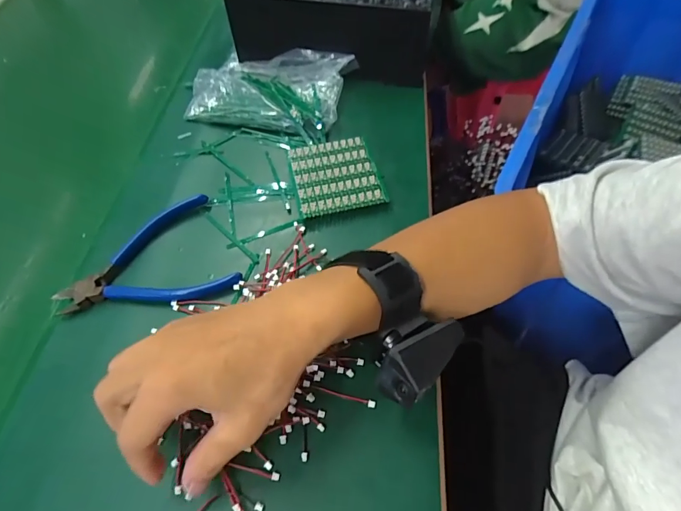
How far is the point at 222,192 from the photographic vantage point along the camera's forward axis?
0.404 m

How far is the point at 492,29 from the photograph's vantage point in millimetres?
901

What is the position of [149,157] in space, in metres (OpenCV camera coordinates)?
(-0.207, -0.106, 0.448)

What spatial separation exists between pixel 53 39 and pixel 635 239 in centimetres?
113.9

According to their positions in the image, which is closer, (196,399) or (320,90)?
(196,399)

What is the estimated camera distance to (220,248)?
1.206ft

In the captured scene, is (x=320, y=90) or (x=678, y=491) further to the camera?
(x=320, y=90)

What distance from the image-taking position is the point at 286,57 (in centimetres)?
49.2

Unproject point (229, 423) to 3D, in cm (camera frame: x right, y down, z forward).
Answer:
(-5.9, 9.0, 22.0)

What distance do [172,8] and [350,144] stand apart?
1137 millimetres

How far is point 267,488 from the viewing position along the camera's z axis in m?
0.256

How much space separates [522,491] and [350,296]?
1.126 ft

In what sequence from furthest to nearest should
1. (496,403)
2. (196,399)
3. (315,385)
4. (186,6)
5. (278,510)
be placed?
(186,6)
(496,403)
(315,385)
(278,510)
(196,399)

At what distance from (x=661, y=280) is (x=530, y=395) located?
25.1 centimetres

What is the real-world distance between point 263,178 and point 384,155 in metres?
0.126

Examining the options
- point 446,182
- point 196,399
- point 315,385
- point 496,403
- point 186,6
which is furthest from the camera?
point 186,6

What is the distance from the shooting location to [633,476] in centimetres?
29.3

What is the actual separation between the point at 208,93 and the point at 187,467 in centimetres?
39.6

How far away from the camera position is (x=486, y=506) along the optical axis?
0.430 meters

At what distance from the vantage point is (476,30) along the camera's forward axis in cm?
91.1

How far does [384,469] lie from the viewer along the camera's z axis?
259 millimetres

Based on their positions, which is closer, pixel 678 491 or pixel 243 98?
pixel 678 491

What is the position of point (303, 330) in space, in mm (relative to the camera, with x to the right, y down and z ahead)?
(-21, 42, 229)
